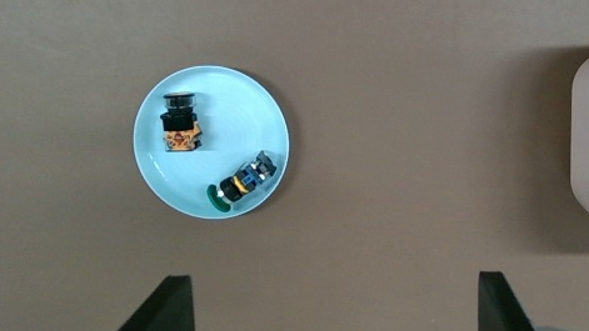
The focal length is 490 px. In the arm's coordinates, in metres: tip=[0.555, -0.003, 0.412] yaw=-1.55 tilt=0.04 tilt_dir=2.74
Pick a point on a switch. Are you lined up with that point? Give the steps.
Switch: pixel (181, 129)
Spot straight below the gripper: (366, 109)
Gap right in the image ≈ -0.213 m
Gap up in the image ≈ -0.016 m
Image right, in the arm's axes = (cos(yaw), sin(yaw)) = (cos(-1.55), sin(-1.55)) = (0.021, -1.000)
Image up, in the arm's axes = (-sin(yaw), cos(yaw)) = (1.000, 0.021)
Move = gap right × image right + gap up × image up = -0.213 × (0.021, -1.000) + (-0.016) × (1.000, 0.021) = (-0.020, 0.213) m
Goal = tip + move = (0.555, -0.003) + (-0.020, 0.213) = (0.535, 0.210) m
Length of the move = √((-0.020)² + 0.213²) = 0.214 m
Lined up (within 0.02 m)? 0.214 ≥ 0.02, so no
